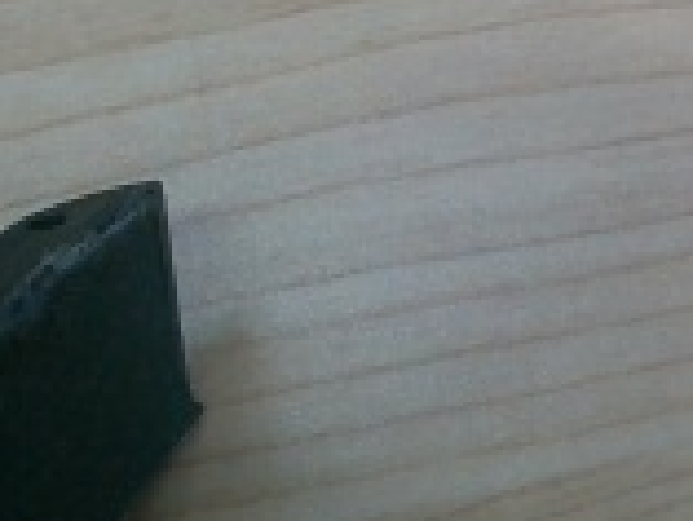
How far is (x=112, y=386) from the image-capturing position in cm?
8.1

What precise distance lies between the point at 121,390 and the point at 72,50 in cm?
5.7

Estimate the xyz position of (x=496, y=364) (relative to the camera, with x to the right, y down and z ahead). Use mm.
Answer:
(16, 11, 100)

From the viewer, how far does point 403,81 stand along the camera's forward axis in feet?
0.375

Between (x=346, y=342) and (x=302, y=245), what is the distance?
12 millimetres

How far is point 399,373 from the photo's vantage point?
102 millimetres

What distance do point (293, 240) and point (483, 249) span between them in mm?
21

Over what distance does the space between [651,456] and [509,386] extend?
16 mm

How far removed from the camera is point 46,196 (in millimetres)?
117

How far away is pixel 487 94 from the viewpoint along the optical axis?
0.112 metres

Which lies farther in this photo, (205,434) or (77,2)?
(77,2)

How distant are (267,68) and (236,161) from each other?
0.013 m

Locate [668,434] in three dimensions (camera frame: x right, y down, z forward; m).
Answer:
(0.032, 0.018, 0.094)

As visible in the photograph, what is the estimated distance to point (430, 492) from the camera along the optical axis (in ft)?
0.317

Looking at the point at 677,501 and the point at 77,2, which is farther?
the point at 77,2

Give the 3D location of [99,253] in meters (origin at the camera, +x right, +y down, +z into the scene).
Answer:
(-0.019, -0.001, 0.080)

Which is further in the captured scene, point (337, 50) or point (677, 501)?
point (337, 50)

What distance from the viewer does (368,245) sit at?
0.353ft

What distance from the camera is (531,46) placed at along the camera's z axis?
113 mm

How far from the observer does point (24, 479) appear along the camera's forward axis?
0.072 meters
